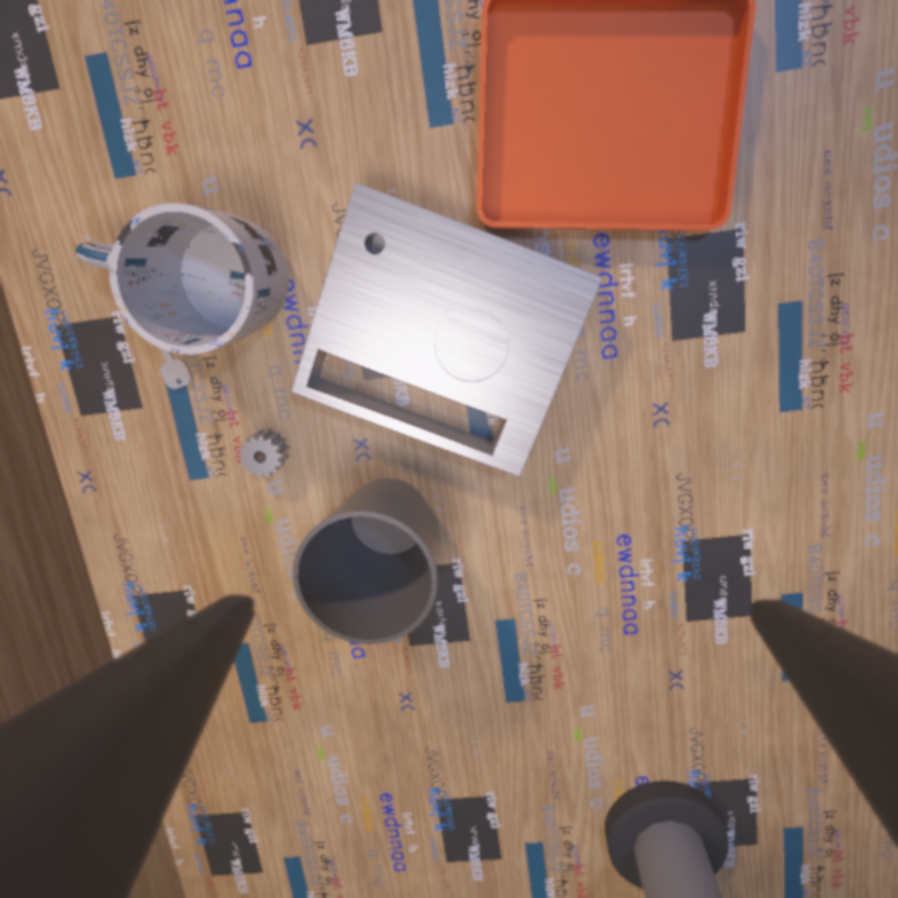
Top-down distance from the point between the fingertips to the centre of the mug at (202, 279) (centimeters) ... 18
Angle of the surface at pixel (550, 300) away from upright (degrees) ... 90
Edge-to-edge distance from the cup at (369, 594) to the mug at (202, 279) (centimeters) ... 11
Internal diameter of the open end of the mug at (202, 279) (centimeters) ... 7
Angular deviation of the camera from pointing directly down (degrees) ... 16
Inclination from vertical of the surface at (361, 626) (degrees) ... 8
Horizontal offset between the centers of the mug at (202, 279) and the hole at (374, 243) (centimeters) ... 10
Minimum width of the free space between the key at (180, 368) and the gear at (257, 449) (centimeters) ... 5
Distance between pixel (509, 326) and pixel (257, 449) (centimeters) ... 18
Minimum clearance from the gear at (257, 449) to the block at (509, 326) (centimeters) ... 4
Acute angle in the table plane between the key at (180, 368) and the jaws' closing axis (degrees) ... 70
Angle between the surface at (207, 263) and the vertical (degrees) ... 90
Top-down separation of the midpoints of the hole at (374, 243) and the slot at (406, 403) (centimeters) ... 9
